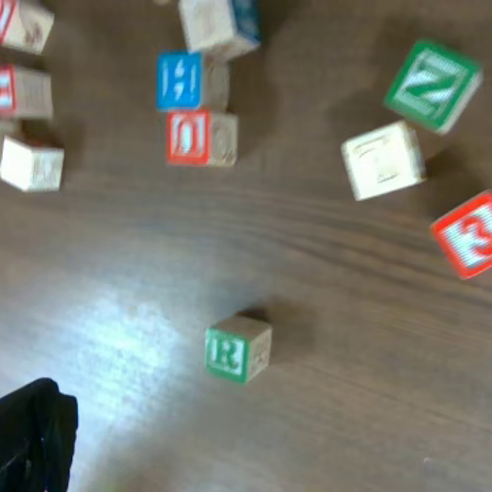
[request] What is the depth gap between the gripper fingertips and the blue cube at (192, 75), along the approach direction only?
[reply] 192 millimeters.
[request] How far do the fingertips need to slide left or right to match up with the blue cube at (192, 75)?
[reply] Left 51 millimeters.
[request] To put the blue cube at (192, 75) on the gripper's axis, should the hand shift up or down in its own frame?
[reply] Up.
